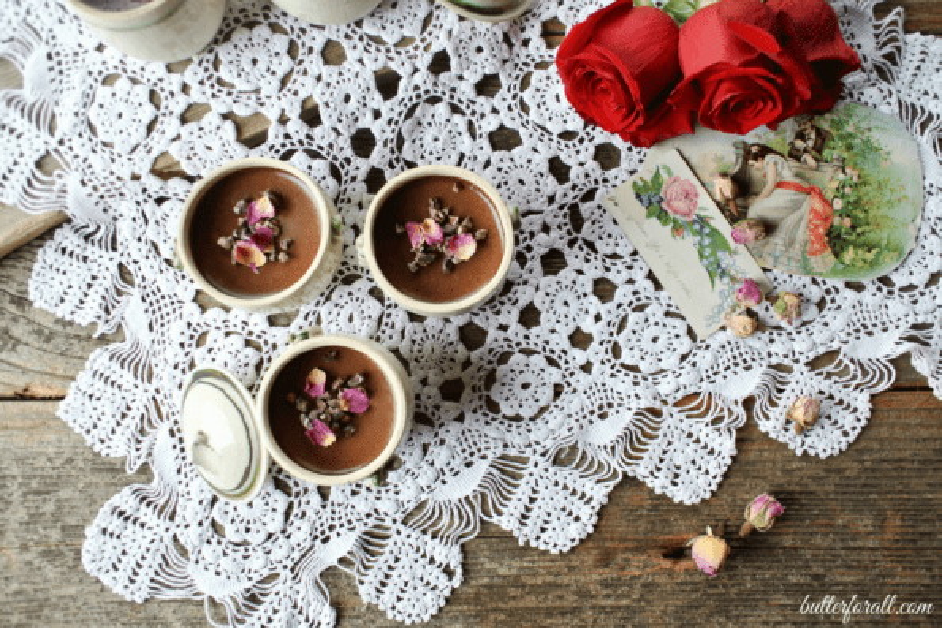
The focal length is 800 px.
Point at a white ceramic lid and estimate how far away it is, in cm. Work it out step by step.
Pixel: (224, 434)
Opposite edges: (201, 369), (244, 500)
Apparent span = √((244 - 201)² + (500 - 369)²) = 138 px
Real span ≈ 6.8 cm
Depth = focal length × real span / apparent span = 800 × 6.8 / 138 = 39.4 cm
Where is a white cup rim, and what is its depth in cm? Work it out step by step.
Pixel: (195, 203)
Opposite edges: (181, 260), (326, 203)
Apparent span = √((326 - 181)² + (260 - 203)²) = 156 px
Real span ≈ 7.6 cm
Depth = focal length × real span / apparent span = 800 × 7.6 / 156 = 39.0 cm
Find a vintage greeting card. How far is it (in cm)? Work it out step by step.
Pixel: (819, 189)
Opposite edges: (651, 151), (920, 214)
Apparent span = √((920 - 651)² + (214 - 151)²) = 276 px
Real span ≈ 14.4 cm
Depth = focal length × real span / apparent span = 800 × 14.4 / 276 = 41.7 cm
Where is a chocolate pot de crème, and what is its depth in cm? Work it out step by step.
Pixel: (228, 222)
Opposite edges: (200, 272), (311, 192)
Apparent span = √((311 - 200)² + (272 - 192)²) = 137 px
Real span ≈ 6.8 cm
Depth = focal length × real span / apparent span = 800 × 6.8 / 137 = 39.7 cm
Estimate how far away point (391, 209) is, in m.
0.39
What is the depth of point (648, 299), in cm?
41.8
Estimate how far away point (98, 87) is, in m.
0.41
